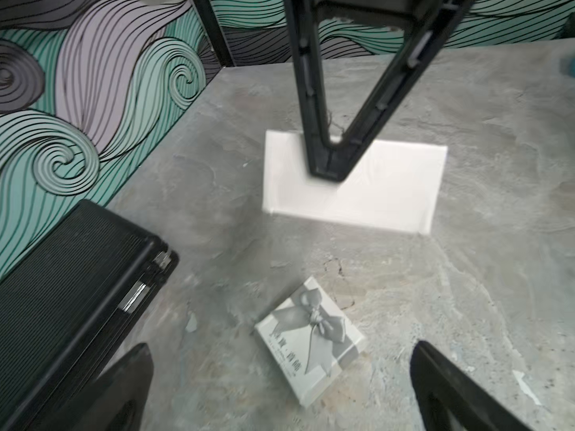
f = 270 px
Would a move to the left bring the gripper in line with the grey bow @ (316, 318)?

No

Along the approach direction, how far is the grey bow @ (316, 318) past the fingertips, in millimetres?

107 millimetres

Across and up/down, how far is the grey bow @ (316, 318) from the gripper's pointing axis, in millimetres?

32 millimetres to the right, then 112 millimetres down

